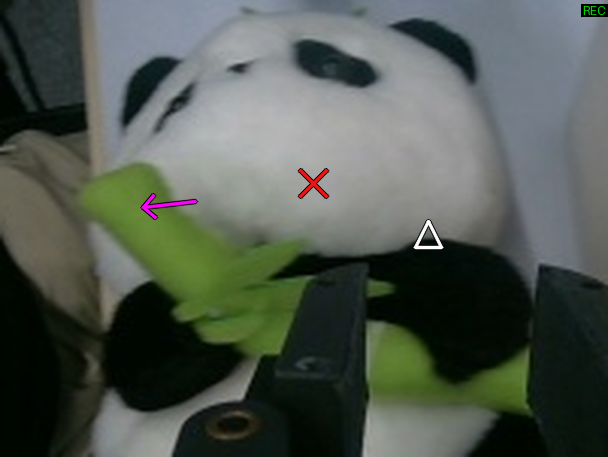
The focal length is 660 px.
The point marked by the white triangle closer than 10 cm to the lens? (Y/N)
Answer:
N.
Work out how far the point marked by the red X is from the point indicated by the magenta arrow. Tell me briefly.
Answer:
~4 cm
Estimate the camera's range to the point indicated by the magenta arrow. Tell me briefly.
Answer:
Its depth is about 16 cm.
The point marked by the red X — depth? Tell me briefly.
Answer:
Close to 18 cm.
